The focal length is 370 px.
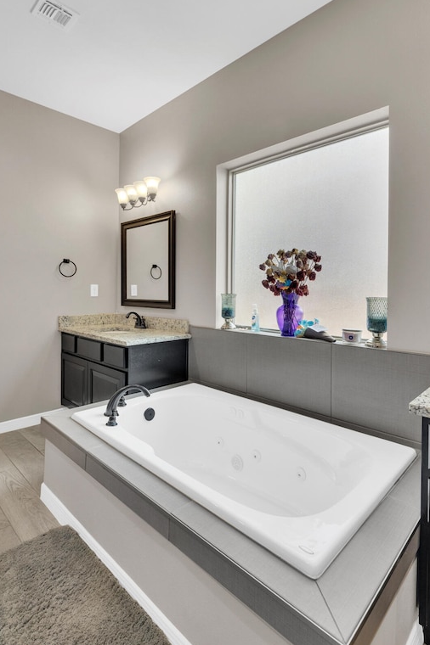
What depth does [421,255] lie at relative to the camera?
5.50 ft

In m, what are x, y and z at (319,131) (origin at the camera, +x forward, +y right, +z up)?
(2.03, 0.60, 1.10)

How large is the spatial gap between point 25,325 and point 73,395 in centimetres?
73

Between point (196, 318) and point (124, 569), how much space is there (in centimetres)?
166

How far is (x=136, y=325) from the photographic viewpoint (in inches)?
133

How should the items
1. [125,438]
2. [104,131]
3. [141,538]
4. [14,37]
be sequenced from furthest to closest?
[104,131], [14,37], [125,438], [141,538]

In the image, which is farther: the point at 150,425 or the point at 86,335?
the point at 86,335

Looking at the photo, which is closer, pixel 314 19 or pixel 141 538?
pixel 141 538

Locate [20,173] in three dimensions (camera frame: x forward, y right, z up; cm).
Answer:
(302, -162, 125)

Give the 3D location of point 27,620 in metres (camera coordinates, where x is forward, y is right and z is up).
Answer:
(1.44, -0.67, -1.05)

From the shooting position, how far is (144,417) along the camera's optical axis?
2.18 meters

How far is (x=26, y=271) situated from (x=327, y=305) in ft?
8.11

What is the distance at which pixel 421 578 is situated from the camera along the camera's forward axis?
1.29 m

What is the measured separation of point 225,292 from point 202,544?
182 centimetres

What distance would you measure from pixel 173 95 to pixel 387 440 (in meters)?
2.89

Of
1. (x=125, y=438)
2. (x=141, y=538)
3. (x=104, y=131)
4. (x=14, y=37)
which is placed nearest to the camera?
(x=141, y=538)

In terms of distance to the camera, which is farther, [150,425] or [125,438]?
[150,425]

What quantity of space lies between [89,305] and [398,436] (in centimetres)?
284

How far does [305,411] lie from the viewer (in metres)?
2.14

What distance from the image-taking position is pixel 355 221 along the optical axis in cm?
208

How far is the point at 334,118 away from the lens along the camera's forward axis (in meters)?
1.93

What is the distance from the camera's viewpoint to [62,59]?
242 centimetres

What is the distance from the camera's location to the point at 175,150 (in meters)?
2.95
